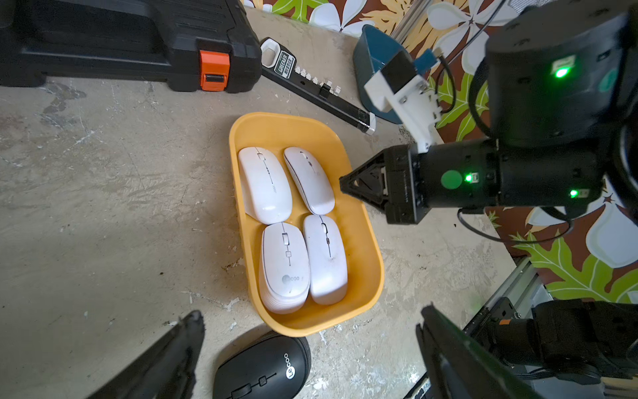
Q: Shift the hand to face the yellow bin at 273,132: how much over and up or down (centimetres)?
A: left: 6.1 cm, then up: 2.0 cm
Q: The white mice at 262,175 is to the right of the end effector, true? Yes or no?
A: no
Q: The black mice at 266,371 is to the right of the end effector, true? Yes or no?
A: no
Q: As the gripper's camera sees it, which way, up or down, to aim at the black mice at 266,371?
A: down
Q: Along the approach direction, how far must the gripper still advance to reach the white mice at 262,175 (centimetres)?
A: 20.4 cm
Q: How far forward, along the gripper's axis, is the black mice at 266,371 from the tips of the jaws (centimetres)?
A: 5.5 cm
